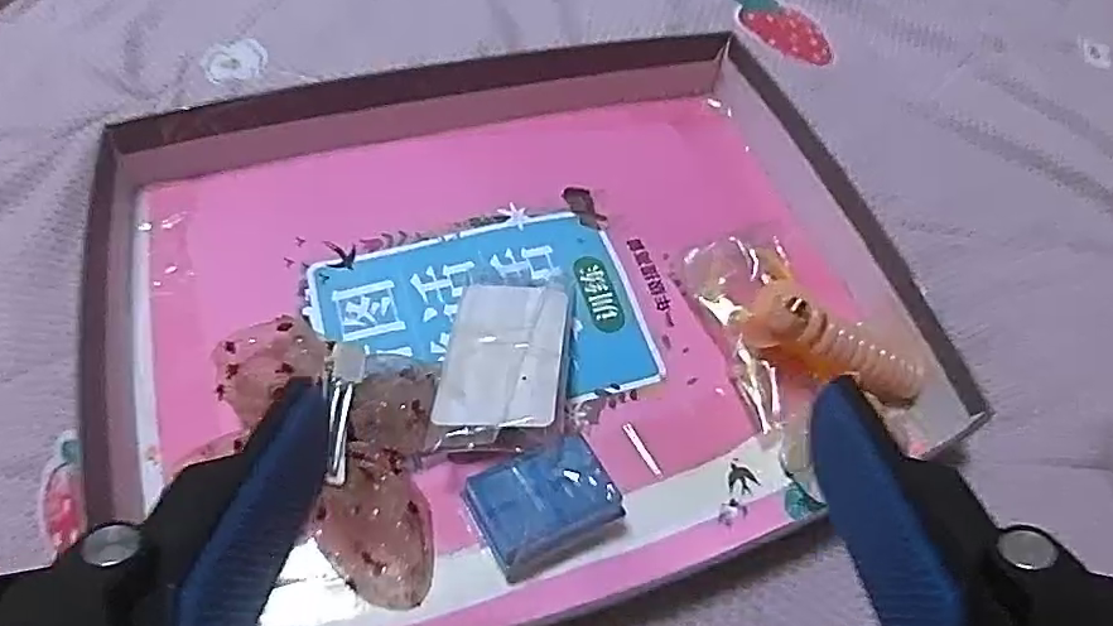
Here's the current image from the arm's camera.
Pushing the shallow purple tray located at (x=820, y=176) to the blue box located at (x=545, y=504) moves it, in depth from the camera, closer
For it to be horizontally centred in the picture, the shallow purple tray located at (x=820, y=176) would have to travel to the left.
If the robot picked up the white packet, it would carry it to the shallow purple tray located at (x=820, y=176) by moving it to the right in the frame.
To place the blue box located at (x=545, y=504) at the shallow purple tray located at (x=820, y=176), the robot would have to move it horizontally to the right in the image.
Sliding the shallow purple tray located at (x=820, y=176) over to the white packet would move it in the image in this vertical direction: down.
In image terms, the vertical direction the blue box located at (x=545, y=504) must move to reach the white packet is up.
